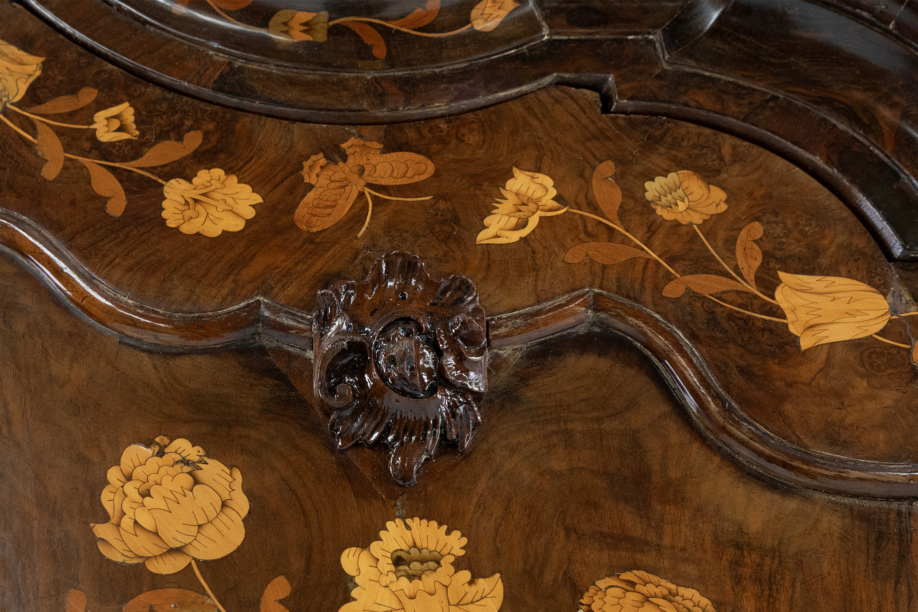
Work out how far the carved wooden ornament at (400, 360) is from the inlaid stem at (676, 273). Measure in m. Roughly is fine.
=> Roughly 0.14 m
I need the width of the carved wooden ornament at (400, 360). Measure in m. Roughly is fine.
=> Roughly 0.07 m
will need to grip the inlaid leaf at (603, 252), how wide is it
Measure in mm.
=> Roughly 10 mm
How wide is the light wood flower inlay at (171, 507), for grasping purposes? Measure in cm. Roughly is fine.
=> Roughly 7 cm
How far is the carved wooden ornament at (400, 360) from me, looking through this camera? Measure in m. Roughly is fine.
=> Roughly 0.40 m
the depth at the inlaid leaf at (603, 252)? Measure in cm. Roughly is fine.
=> Roughly 45 cm
